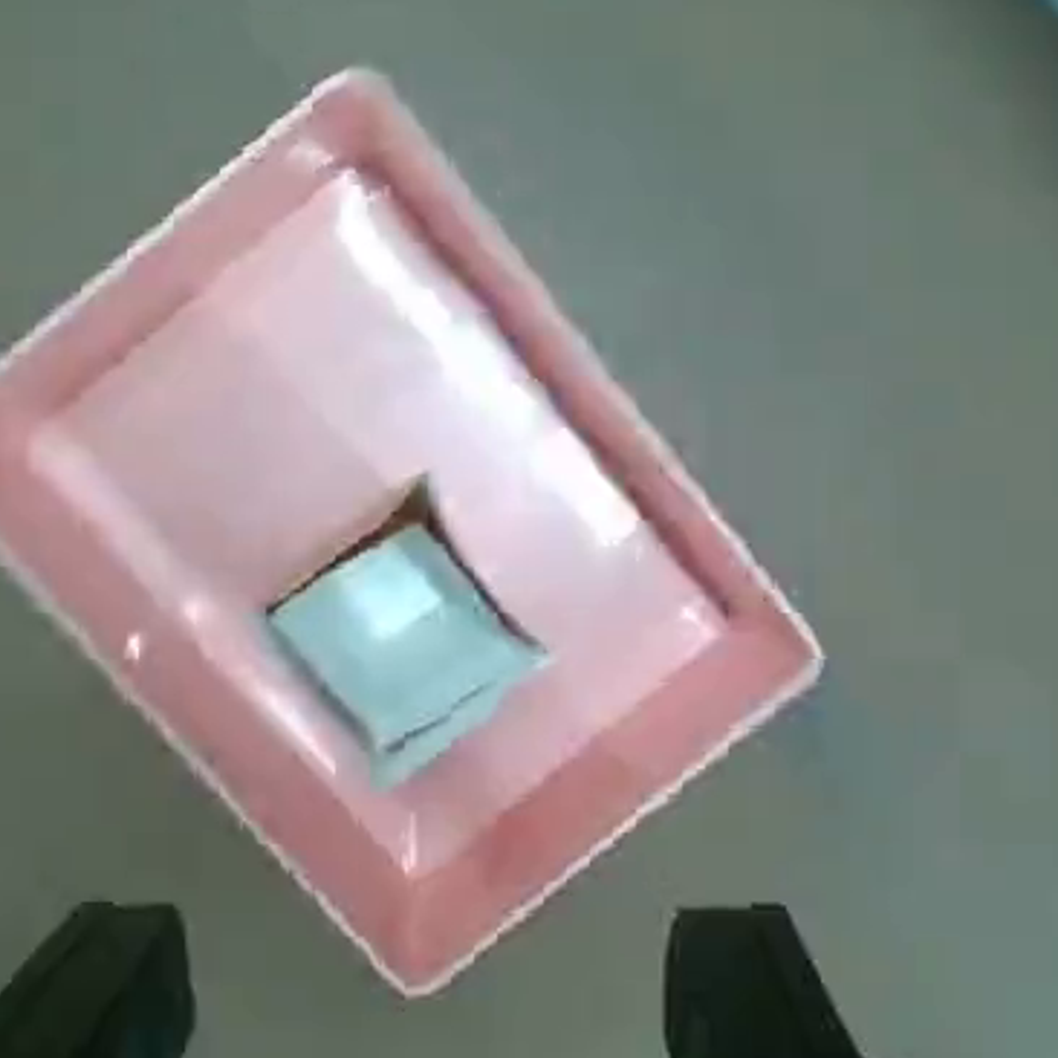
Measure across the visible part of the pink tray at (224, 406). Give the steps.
Physical size ~ 32.0 cm
Edges: (128, 251), (612, 845)
Size in pixels = sqrt((612 - 128)**2 + (845 - 251)**2) = 766 px
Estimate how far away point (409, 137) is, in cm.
44.5
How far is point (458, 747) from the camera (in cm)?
57.8
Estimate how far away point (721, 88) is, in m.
0.548
